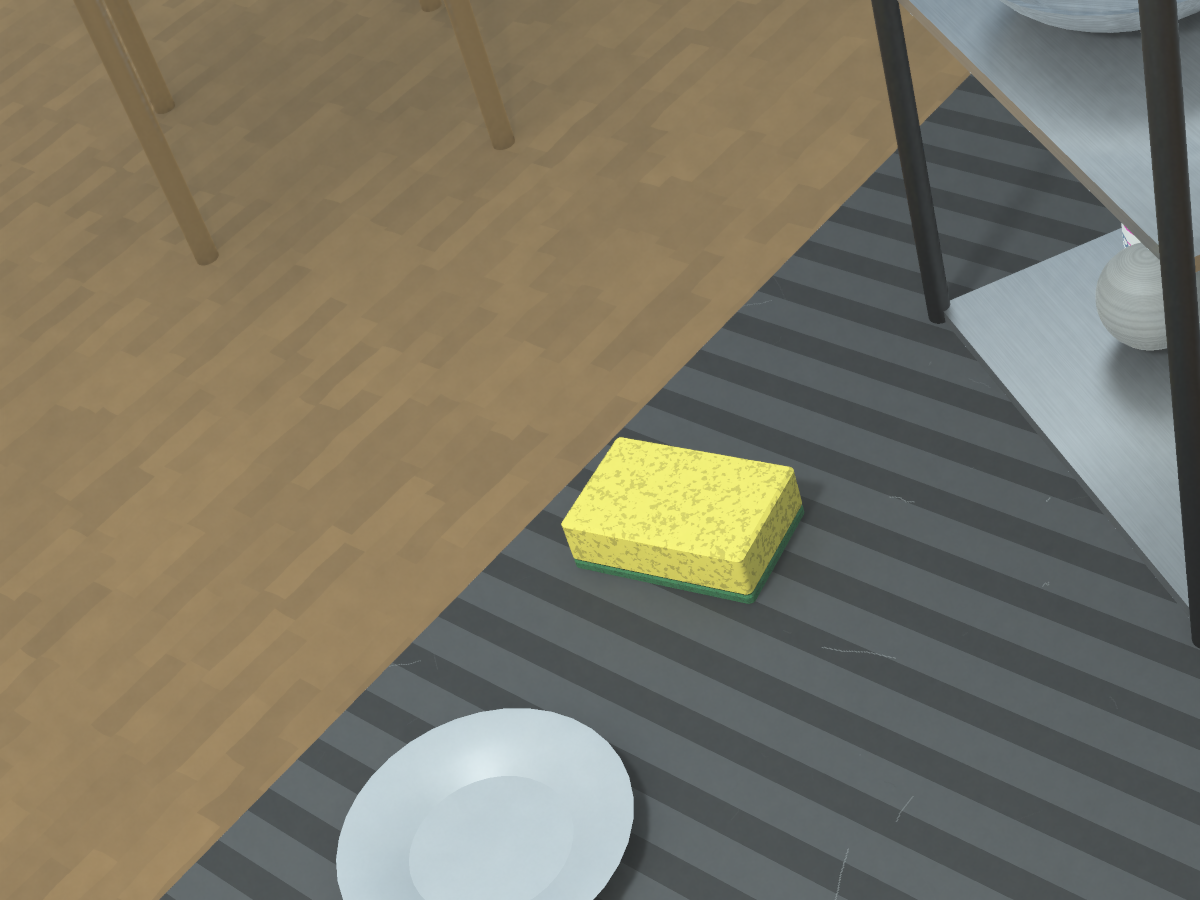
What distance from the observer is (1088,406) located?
109.2 centimetres

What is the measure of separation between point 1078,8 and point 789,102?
4.918 feet

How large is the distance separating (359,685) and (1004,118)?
89.3 cm

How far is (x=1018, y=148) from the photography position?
1279 mm

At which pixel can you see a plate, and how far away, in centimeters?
[490,814], 99.7 centimeters

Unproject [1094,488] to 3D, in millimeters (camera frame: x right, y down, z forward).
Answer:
(247, 19, 1049)

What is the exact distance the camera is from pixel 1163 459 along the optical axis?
3.453ft

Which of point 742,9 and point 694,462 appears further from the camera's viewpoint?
point 742,9

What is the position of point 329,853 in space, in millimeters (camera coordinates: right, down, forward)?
(-130, 193, 1009)

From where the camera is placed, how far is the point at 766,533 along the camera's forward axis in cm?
105.8

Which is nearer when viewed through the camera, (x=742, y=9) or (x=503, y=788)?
(x=503, y=788)

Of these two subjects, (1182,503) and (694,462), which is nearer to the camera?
(1182,503)

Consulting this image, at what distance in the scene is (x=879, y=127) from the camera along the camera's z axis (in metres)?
2.37

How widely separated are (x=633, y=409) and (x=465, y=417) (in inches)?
7.15

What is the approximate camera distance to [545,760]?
1.01 m

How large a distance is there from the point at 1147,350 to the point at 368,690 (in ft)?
1.46

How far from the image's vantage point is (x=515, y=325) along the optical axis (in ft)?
7.45

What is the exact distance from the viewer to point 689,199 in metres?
2.36
